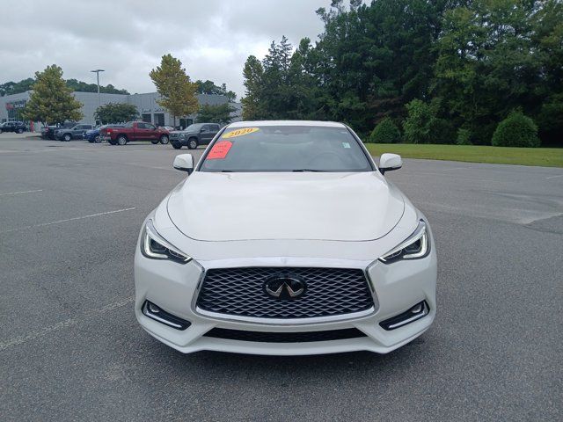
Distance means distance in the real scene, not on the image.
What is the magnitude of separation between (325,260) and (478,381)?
3.81 ft

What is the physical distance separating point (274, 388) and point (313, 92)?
57.3 metres

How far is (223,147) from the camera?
15.3 ft

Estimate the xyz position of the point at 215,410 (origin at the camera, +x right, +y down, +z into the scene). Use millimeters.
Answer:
(-343, 1042, 2449)

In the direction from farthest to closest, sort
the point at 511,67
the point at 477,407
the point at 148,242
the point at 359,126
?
the point at 359,126
the point at 511,67
the point at 148,242
the point at 477,407

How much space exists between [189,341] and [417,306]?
53.4 inches

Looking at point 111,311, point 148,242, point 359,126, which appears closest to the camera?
point 148,242

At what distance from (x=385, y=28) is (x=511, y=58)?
20254 millimetres

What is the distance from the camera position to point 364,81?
59.3 m

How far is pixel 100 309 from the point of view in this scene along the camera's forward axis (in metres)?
3.80

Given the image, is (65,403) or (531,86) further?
(531,86)

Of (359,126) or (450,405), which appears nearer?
(450,405)

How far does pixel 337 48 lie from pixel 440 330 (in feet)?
198

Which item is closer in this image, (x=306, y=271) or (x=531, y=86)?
(x=306, y=271)

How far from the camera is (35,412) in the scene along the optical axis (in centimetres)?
243

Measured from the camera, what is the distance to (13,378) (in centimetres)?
277

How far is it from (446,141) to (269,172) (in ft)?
154

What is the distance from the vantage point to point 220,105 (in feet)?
214

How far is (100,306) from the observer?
152 inches

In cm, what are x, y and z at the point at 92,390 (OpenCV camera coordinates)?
(-106, 101, 264)

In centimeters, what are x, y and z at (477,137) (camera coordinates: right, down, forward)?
(1919, -720, 4591)

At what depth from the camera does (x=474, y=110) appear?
46.0 meters

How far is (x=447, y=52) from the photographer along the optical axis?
157 feet
